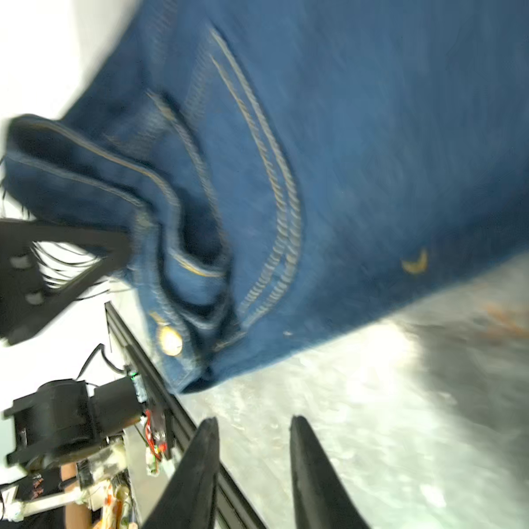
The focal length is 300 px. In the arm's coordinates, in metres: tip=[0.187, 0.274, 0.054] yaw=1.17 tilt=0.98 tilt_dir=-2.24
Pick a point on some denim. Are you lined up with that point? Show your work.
Denim: at (325, 155)
Spot straight below the gripper: (354, 378)
Offset right in the picture ~ -0.012 m
Offset up in the picture ~ 0.082 m
Picture right, in the arm's axes = (cos(yaw), sin(yaw)) = (cos(1.17), sin(1.17)) = (0.390, 0.921)
Picture up, in the arm's axes = (-sin(yaw), cos(yaw)) = (-0.921, 0.390)
Move = offset right * picture right + offset up * picture up = -0.012 * (0.390, 0.921) + 0.082 * (-0.921, 0.390) = (-0.080, 0.021) m
Target = tip + move = (0.187, 0.274) + (-0.080, 0.021) = (0.107, 0.295) m
Length of the move = sqrt((-0.080)**2 + 0.021**2) = 0.083 m
Lined up (within 0.02 m)? 0.083 >= 0.02, so no
